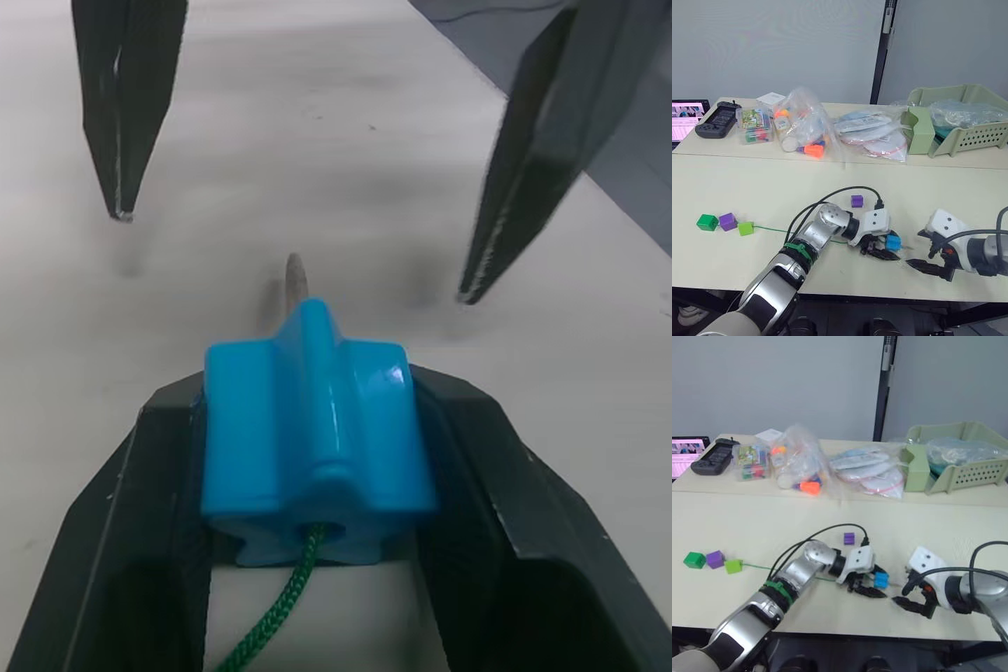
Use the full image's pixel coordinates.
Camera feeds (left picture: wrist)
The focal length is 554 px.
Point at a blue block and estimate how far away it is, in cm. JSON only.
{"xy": [315, 427], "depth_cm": 6.8}
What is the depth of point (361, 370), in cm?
8.1
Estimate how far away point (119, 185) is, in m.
0.11
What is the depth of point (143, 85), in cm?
10.4
